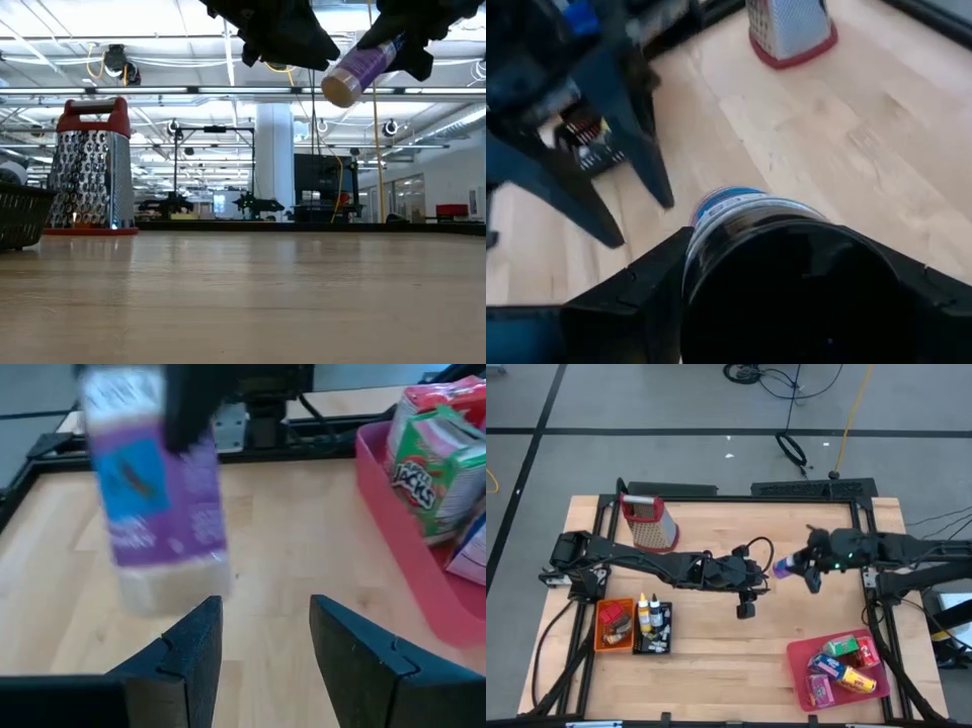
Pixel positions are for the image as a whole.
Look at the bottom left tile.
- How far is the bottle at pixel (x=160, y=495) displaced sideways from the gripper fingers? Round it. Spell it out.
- Left: three centimetres.
